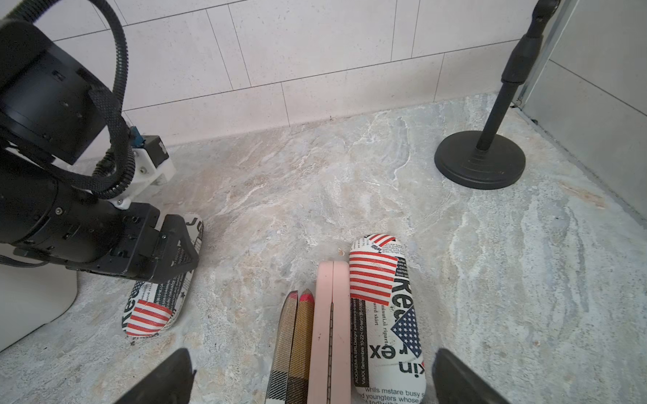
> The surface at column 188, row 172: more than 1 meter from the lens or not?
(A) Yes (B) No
B
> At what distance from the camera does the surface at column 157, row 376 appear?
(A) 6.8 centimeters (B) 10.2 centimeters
A
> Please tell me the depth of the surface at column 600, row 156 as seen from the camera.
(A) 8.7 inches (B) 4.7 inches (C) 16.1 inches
C
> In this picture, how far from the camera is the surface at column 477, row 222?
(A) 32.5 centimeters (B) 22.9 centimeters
A
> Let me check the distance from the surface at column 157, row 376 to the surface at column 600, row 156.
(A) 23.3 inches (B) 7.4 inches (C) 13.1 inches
A
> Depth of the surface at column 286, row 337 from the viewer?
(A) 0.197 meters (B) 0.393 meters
A
